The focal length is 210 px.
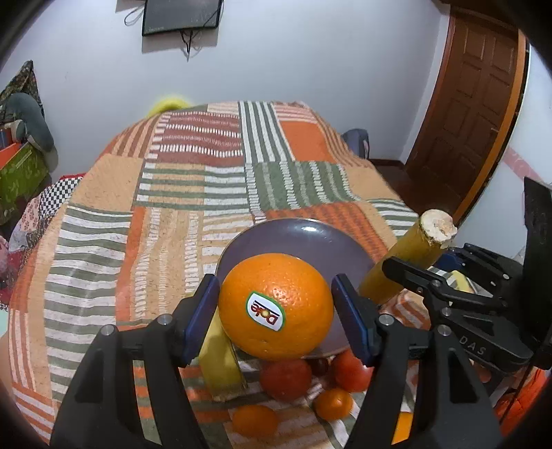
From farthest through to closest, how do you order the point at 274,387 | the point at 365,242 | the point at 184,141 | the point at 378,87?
the point at 378,87
the point at 184,141
the point at 365,242
the point at 274,387

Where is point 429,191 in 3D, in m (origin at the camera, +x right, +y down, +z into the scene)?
(1.474, -0.302, 1.659)

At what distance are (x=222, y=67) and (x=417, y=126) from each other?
1.833m

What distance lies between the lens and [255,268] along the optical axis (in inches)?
4.40

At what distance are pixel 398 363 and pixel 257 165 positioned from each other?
406 millimetres

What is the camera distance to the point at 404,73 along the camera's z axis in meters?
1.199

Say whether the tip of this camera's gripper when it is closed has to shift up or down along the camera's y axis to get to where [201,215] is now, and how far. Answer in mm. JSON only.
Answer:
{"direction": "up", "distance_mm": 47}

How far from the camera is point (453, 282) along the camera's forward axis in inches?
10.59

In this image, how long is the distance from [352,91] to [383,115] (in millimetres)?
429

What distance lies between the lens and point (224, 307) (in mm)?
106

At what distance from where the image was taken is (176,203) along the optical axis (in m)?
0.324

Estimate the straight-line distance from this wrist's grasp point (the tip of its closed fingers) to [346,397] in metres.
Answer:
0.133

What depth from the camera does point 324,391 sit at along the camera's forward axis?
0.143m

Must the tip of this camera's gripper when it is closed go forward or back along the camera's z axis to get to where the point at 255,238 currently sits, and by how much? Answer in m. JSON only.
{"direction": "forward", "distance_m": 0.144}

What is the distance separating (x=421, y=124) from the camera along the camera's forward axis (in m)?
1.558

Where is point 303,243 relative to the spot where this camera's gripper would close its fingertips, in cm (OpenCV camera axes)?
(3.5, -0.8, 15.1)

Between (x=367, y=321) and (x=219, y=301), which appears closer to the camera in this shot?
(x=367, y=321)

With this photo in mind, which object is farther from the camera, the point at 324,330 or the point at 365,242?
the point at 365,242

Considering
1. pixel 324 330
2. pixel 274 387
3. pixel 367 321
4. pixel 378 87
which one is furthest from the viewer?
pixel 378 87

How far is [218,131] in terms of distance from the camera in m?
0.437

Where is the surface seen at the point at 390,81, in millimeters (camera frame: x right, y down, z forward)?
(912, -1135, 1238)

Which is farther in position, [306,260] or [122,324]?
[306,260]

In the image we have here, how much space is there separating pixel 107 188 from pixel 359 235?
1.383 feet

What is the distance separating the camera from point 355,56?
1.041 metres

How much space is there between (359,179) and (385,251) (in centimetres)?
22.8

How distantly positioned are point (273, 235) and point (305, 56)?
125.6 centimetres

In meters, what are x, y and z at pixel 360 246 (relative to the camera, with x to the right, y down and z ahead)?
(0.113, 0.031, 0.274)
